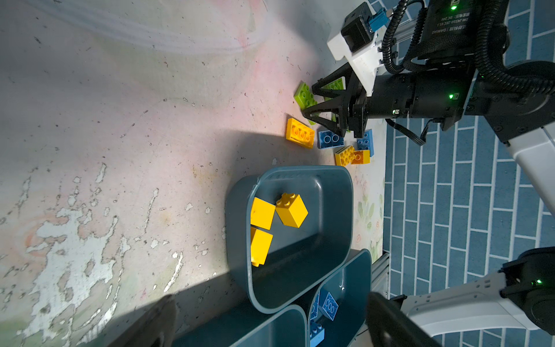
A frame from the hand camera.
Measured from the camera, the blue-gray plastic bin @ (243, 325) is 225mm away.
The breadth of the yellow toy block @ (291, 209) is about 43mm.
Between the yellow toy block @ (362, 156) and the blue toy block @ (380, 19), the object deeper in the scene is the yellow toy block.
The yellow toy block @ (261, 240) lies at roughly 255mm from the camera.
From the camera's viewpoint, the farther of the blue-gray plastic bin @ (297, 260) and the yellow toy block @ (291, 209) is the blue-gray plastic bin.
